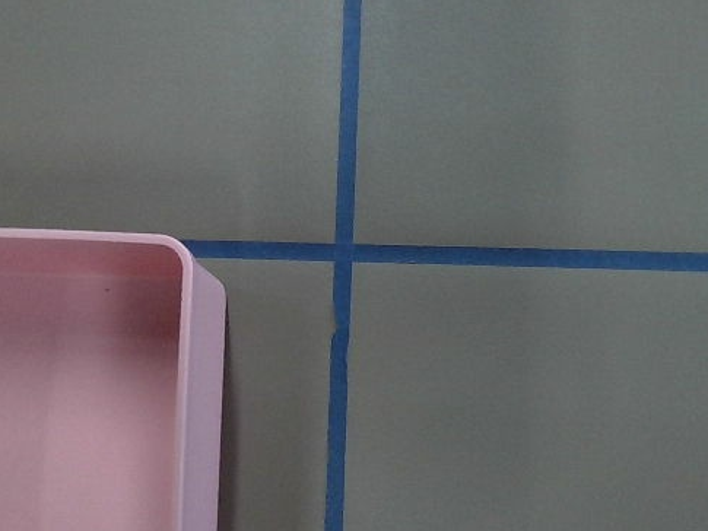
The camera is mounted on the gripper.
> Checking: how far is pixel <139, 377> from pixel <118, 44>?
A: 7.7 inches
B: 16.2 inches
A
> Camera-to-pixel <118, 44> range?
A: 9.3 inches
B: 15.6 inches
B
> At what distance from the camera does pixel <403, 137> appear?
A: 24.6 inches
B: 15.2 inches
B
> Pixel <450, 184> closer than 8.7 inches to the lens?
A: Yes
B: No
B
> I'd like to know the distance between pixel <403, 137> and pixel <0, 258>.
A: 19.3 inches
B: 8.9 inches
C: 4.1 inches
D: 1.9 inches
B
